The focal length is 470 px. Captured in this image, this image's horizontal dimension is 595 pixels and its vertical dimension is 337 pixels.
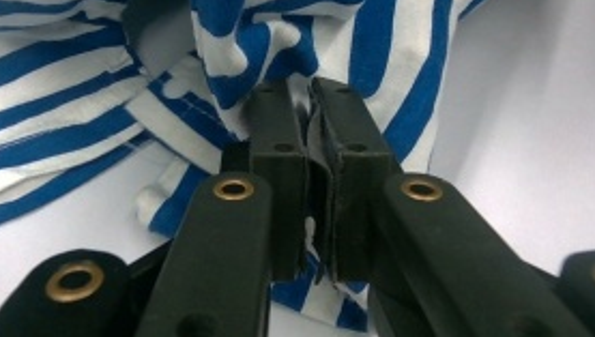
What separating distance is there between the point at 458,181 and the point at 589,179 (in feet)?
0.133

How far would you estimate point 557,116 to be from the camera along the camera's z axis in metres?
0.157

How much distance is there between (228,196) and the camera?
2.89 inches

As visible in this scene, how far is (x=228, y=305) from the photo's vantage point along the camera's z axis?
0.176 feet

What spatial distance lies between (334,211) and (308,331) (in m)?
0.046

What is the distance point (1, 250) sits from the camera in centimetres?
12.0

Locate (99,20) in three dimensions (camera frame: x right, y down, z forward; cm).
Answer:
(-6.7, -5.0, 15.1)

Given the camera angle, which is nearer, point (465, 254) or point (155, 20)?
point (465, 254)

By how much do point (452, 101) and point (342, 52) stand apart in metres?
0.066

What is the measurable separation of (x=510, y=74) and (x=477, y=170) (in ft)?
0.145

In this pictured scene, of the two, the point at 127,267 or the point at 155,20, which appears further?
the point at 155,20

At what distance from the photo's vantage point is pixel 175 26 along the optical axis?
163mm

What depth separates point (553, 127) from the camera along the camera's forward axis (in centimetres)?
15.4

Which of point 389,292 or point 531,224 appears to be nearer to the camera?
point 389,292

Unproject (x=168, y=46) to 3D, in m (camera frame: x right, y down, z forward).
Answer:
(-0.045, -0.043, 0.159)

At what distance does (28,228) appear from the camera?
0.123 meters

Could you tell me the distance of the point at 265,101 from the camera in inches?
3.92
